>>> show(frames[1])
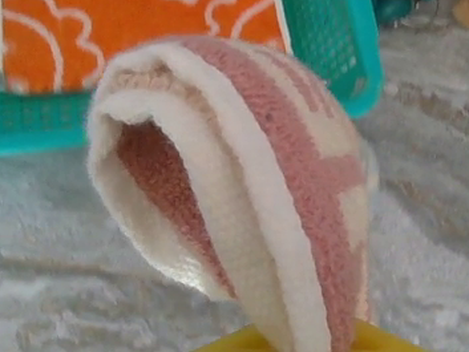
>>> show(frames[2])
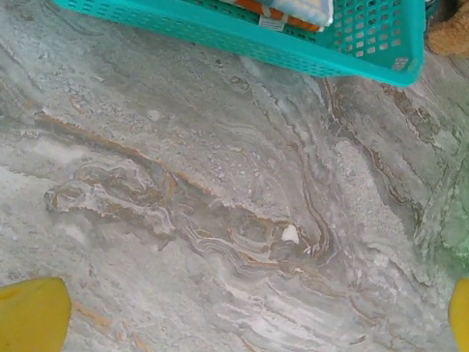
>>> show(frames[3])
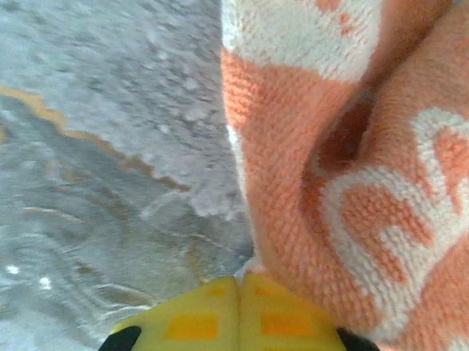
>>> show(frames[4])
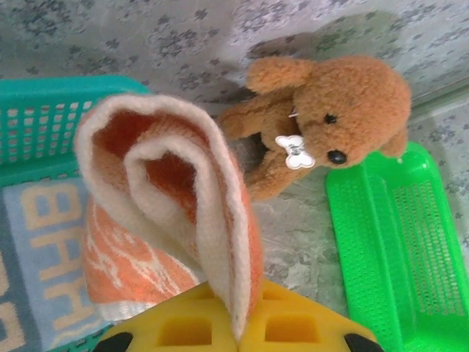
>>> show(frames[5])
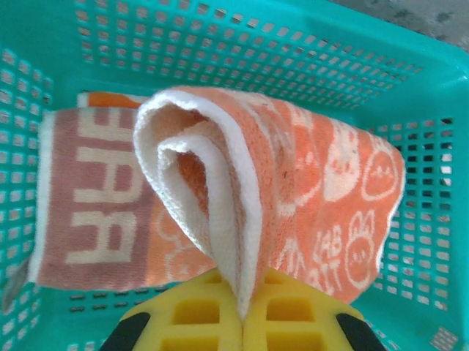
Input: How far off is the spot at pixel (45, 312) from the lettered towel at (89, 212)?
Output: 8.2 centimetres
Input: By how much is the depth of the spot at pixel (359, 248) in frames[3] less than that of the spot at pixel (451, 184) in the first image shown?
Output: 42.4 centimetres
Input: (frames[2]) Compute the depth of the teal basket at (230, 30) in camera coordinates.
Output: 25.2 centimetres
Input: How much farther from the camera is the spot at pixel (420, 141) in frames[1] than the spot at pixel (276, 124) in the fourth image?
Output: 9.6 centimetres
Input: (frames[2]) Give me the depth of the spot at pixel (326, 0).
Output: 36.9 centimetres
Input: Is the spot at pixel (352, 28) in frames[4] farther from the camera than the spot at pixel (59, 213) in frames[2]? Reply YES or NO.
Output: YES
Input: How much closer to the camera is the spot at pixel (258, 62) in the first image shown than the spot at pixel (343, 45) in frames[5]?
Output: 12.1 centimetres
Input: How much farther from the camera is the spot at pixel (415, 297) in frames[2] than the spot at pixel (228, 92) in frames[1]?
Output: 39.6 centimetres
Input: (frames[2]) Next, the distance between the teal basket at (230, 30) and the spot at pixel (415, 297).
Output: 39.9 centimetres
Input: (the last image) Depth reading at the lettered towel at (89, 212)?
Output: 18.2 centimetres
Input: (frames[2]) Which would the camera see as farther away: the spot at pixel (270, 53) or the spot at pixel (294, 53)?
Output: the spot at pixel (270, 53)
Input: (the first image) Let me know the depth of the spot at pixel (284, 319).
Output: 6.9 centimetres
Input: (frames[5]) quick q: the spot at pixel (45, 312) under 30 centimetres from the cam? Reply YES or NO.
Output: YES
